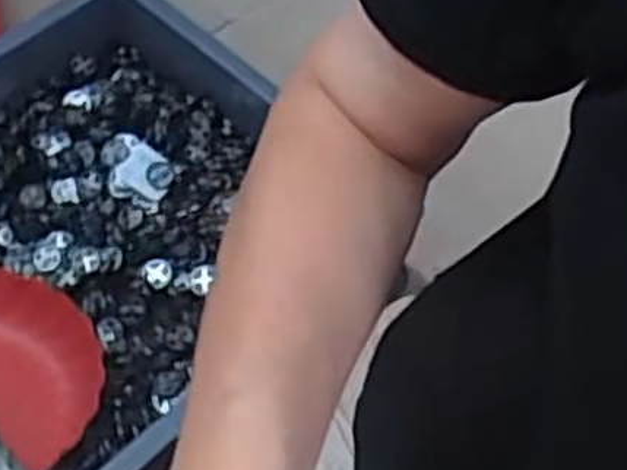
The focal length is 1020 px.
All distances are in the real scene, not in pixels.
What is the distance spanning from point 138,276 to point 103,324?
51 mm

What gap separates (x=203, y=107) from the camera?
0.995 metres

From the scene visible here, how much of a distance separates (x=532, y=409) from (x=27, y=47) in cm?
72.7

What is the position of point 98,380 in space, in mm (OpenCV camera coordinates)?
(-182, 123, 867)

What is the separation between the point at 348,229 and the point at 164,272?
54.1 centimetres

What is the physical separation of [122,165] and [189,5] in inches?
31.06

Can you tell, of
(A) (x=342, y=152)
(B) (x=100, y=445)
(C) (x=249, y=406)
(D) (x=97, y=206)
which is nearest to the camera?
(C) (x=249, y=406)

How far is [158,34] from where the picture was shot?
1.018m

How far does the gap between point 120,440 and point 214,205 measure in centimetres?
23.0

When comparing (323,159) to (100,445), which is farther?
(100,445)

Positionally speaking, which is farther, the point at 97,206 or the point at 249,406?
the point at 97,206

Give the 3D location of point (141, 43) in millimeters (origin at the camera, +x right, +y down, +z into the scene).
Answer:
(-171, -191, 1021)

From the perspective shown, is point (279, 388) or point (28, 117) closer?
point (279, 388)

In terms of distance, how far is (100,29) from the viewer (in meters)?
1.008

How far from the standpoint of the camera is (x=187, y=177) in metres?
0.937

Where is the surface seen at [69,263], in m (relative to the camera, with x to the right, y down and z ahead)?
(-0.220, 0.026, 0.925)

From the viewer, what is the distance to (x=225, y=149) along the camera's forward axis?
0.972m

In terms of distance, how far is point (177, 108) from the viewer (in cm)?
98.8

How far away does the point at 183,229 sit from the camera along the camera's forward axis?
2.985 ft

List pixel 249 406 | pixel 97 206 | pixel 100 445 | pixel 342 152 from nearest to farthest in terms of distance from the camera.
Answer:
pixel 249 406
pixel 342 152
pixel 100 445
pixel 97 206

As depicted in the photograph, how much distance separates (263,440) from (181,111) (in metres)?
0.718

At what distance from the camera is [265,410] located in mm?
307

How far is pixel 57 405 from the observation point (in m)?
0.861
